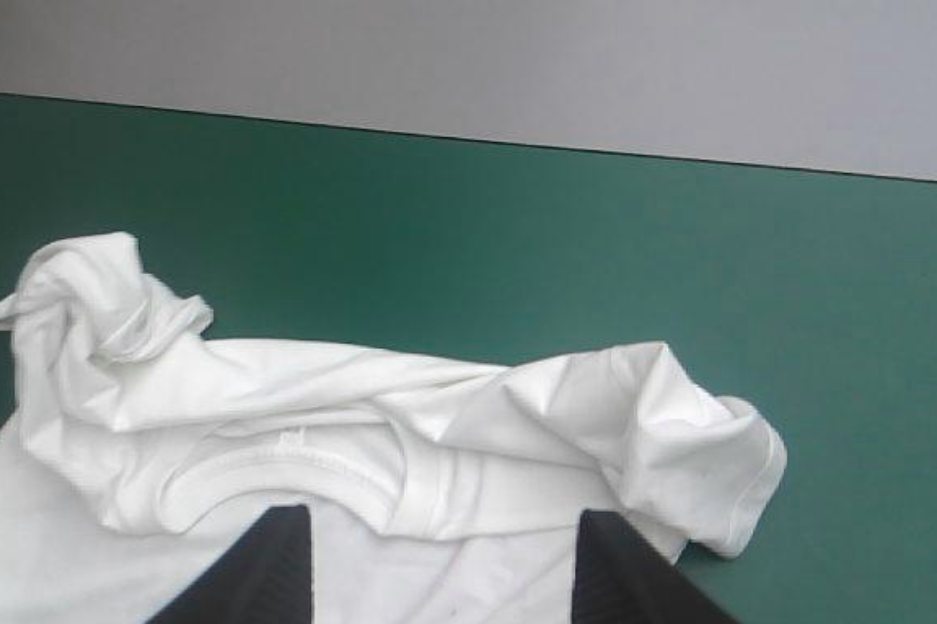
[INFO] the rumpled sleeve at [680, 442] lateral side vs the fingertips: right
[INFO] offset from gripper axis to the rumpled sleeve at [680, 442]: 10.8 centimeters to the right and 9.2 centimeters down
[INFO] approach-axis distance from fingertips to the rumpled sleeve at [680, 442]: 22.1 centimeters
